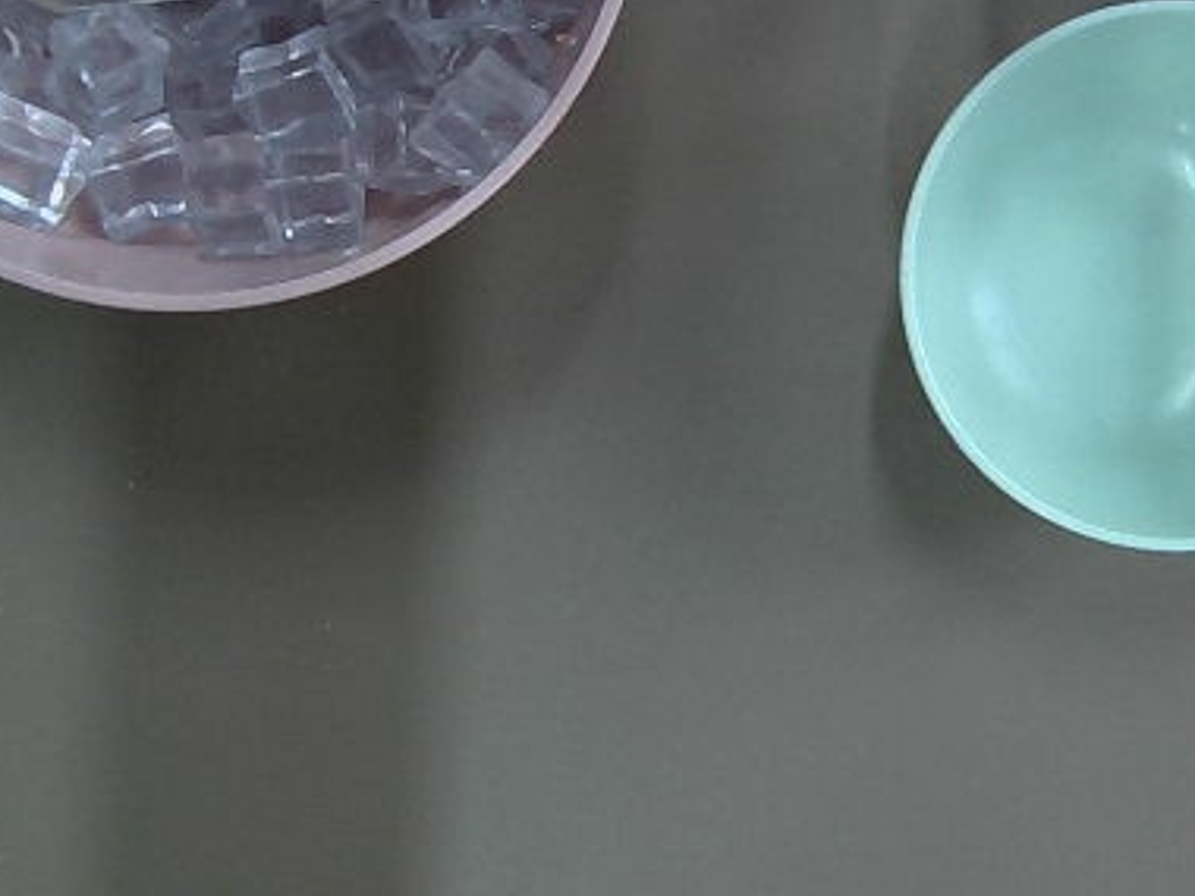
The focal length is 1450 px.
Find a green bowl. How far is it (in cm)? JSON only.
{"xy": [1174, 259], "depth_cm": 40.5}
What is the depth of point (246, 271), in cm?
33.8
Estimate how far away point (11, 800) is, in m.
0.400
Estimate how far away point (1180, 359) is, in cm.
40.4
